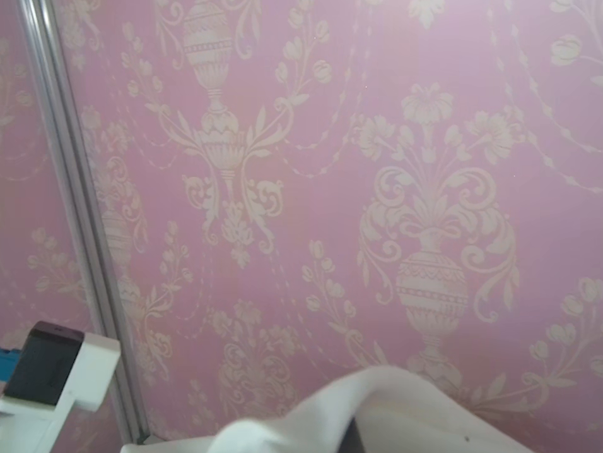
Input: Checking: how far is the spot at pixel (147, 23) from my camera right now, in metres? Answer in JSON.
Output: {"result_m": 0.568}
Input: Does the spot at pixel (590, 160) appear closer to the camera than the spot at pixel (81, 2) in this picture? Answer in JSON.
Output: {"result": true}
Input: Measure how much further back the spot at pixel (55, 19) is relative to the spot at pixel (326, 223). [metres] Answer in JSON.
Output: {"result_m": 0.142}
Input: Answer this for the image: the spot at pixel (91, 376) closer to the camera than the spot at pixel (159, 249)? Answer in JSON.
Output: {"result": true}
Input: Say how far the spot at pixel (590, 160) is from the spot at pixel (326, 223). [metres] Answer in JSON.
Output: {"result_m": 0.280}
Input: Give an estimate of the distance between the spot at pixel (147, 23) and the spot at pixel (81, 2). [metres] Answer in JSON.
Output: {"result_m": 0.142}
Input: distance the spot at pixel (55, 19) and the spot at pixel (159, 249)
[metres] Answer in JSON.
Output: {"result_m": 0.379}
